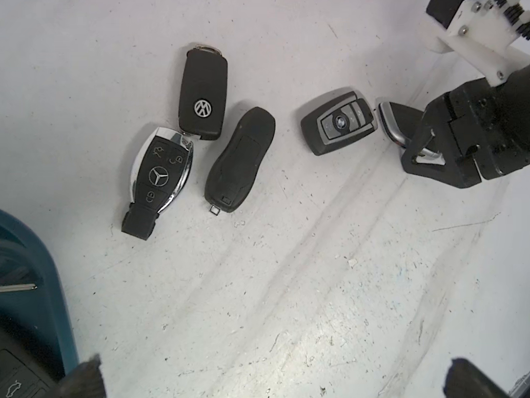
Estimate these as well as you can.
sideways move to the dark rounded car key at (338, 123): right by 5.9 cm
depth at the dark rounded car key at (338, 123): 28.6 cm
